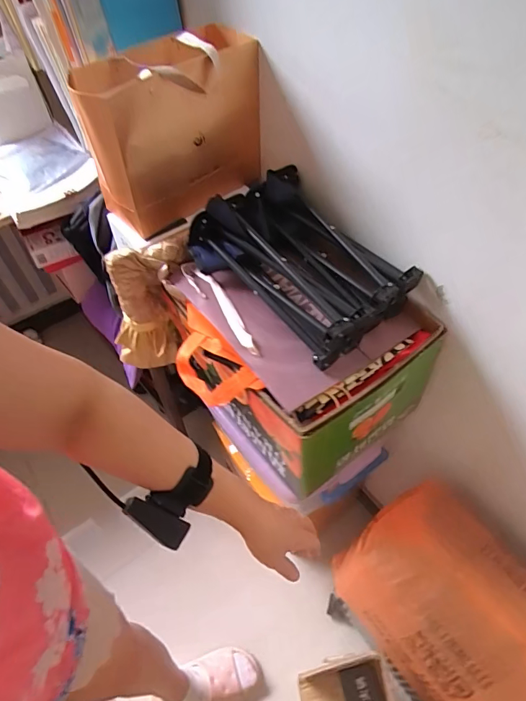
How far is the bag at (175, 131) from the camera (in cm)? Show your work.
Endpoints: (73, 105), (259, 44)
Real size ≈ 34.0 cm
Size in pixels = √((259 − 73)² + (105 − 44)²) = 196 px
Focal length ≈ 430 px
Distance from the camera = focal length × real size ÷ size in pixels = 430 × 34.0 ÷ 196 = 74.6 cm
